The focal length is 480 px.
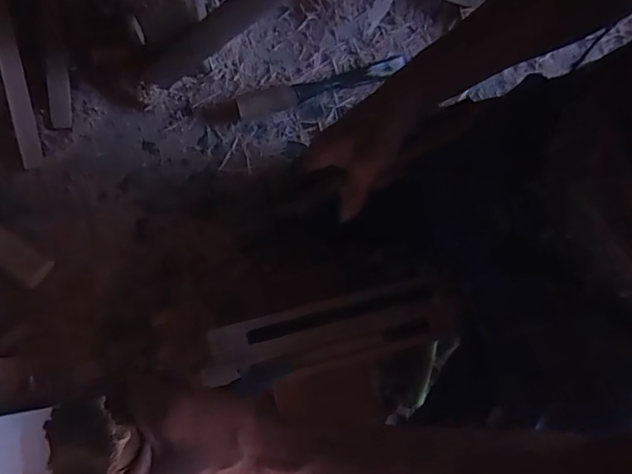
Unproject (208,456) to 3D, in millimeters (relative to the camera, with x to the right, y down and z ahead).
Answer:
(-60, 122, 267)

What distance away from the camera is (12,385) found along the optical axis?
62.8 centimetres

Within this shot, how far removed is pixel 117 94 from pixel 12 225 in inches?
10.28

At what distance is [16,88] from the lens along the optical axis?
0.754 meters

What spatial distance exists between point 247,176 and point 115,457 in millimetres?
557

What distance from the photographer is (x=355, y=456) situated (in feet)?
0.967

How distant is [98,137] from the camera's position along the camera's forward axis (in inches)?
30.41

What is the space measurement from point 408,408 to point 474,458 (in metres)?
0.373

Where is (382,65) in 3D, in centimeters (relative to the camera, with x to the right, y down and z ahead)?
(10.8, -28.3, 80.0)

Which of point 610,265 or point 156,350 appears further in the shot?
point 156,350

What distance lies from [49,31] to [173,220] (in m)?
0.410

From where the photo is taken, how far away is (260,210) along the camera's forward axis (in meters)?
0.732

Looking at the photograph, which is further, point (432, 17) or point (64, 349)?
point (432, 17)

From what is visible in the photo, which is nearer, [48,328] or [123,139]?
[48,328]

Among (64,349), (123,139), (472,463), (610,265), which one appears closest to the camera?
(472,463)

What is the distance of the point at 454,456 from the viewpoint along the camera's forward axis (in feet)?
0.994

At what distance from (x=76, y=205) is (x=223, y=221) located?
230 mm

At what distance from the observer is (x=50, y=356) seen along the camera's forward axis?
66.2 cm

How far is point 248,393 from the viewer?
0.500m

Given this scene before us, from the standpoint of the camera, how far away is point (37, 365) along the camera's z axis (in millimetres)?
655

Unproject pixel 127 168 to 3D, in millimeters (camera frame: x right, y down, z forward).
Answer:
(-302, -109, 759)

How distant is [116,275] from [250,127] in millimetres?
311

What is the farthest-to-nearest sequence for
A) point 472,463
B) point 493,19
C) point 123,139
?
point 123,139, point 493,19, point 472,463
